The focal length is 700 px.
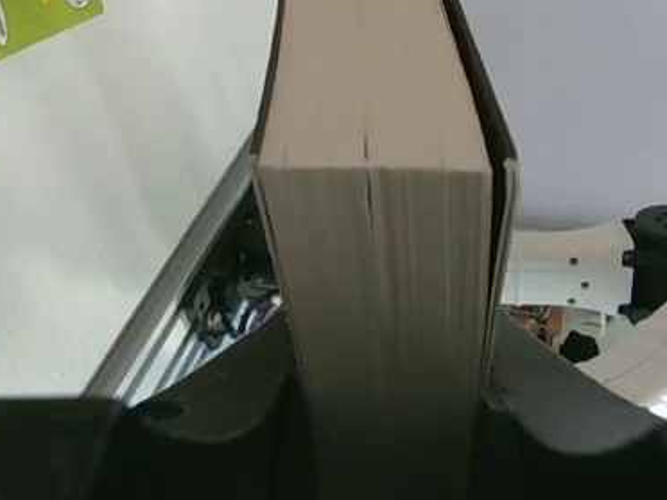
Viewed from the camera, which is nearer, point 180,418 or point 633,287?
point 180,418

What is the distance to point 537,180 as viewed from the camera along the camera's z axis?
88.7 centimetres

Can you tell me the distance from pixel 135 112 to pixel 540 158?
548 mm

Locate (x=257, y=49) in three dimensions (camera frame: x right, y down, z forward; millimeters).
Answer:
(-70, -186, 642)

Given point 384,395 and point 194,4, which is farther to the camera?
point 194,4

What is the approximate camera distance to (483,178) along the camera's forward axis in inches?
2.52

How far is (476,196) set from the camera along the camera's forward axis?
0.065 m

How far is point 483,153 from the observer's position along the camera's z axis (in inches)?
2.57

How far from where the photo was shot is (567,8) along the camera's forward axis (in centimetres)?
70.8

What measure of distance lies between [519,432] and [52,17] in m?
0.377

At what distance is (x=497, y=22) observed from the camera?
2.445 feet

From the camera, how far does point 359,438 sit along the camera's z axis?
0.086m

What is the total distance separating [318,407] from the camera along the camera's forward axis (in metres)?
0.083

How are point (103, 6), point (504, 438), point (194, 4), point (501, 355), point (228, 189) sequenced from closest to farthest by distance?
1. point (504, 438)
2. point (501, 355)
3. point (103, 6)
4. point (194, 4)
5. point (228, 189)

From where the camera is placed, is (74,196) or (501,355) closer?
(501,355)

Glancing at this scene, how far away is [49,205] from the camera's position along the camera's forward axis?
1.385ft

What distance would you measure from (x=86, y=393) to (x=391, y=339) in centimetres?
45.5

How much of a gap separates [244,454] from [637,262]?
20.90 inches

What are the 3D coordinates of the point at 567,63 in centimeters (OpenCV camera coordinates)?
(26.4, -21.0, 75.7)

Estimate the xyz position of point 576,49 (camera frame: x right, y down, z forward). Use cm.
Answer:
(26.9, -22.2, 74.0)

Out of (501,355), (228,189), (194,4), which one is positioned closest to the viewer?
(501,355)

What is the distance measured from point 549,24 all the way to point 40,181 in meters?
0.551

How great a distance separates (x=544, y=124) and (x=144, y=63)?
0.513m
